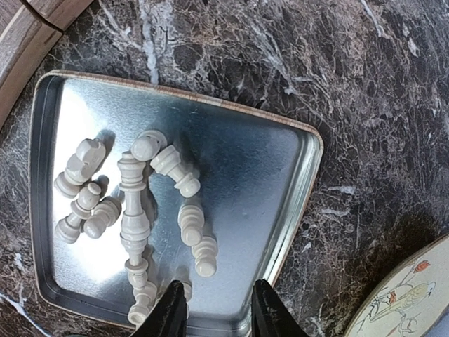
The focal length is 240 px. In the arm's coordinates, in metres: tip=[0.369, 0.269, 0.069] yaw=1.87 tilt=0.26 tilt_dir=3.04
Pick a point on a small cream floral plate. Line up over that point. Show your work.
Small cream floral plate: at (409, 301)
Going straight down, the gripper lands at: (210, 237)
Gap right in the picture: about 0.217 m
Gap up in the picture: about -0.112 m
Picture right, in the arm's axes = (cos(yaw), sin(yaw)) = (cos(1.87), sin(1.87)) = (-0.295, 0.956)
Picture up, in the arm's axes = (-sin(yaw), cos(yaw)) = (-0.956, -0.295)
Move = gap right * picture right + gap up * picture up = 0.217 * (-0.295, 0.956) + (-0.112) * (-0.956, -0.295) = (0.043, 0.240) m
Goal = tip + move = (0.369, 0.269) + (0.043, 0.240) = (0.412, 0.509) m
Length of the move = sqrt(0.043^2 + 0.240^2) = 0.244 m
Already lined up (within 0.02 m)? 0.244 >= 0.02, so no
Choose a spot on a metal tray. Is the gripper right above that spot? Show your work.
Metal tray: at (256, 157)
Going straight down, the gripper lands at: (210, 237)
Gap right in the picture: about 0.027 m
Gap up in the picture: about 0.048 m
Picture right, in the arm's axes = (cos(yaw), sin(yaw)) = (cos(1.87), sin(1.87)) = (-0.295, 0.956)
Picture up, in the arm's axes = (-sin(yaw), cos(yaw)) = (-0.956, -0.295)
Move = gap right * picture right + gap up * picture up = 0.027 * (-0.295, 0.956) + 0.048 * (-0.956, -0.295) = (-0.054, 0.012) m
Goal = tip + move = (0.369, 0.269) + (-0.054, 0.012) = (0.315, 0.281) m
Length of the move = sqrt((-0.054)^2 + 0.012^2) = 0.055 m
Lined up (within 0.02 m)? 0.055 >= 0.02, so no
